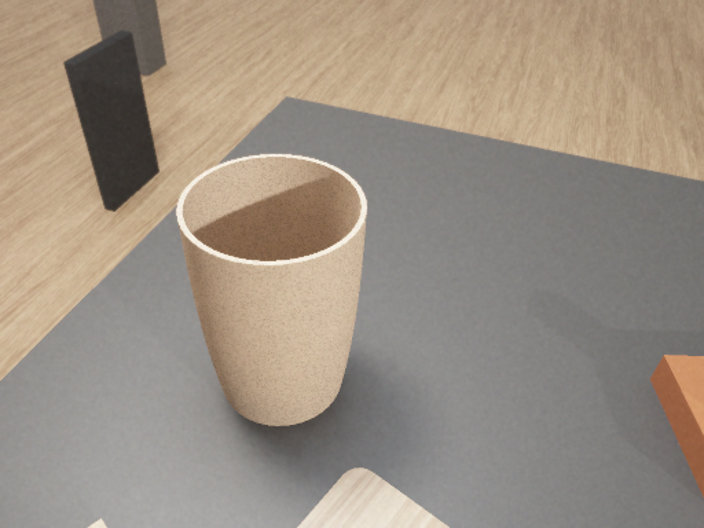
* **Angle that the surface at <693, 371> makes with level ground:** 0°
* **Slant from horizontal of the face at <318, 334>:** 88°
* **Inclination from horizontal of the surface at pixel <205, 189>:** 90°
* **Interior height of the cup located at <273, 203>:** 5 in
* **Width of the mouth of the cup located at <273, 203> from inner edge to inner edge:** 3 in
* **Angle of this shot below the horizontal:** 41°
